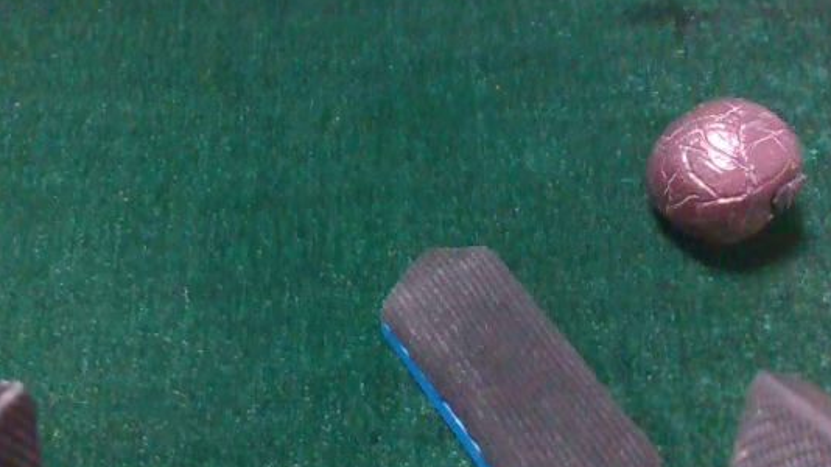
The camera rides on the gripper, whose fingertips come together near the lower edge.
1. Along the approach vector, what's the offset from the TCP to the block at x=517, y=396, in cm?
18.6 centimetres
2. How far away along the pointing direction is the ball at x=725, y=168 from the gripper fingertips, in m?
0.251 metres
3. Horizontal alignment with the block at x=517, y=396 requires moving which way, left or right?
Right
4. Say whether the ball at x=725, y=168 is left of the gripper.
Nope
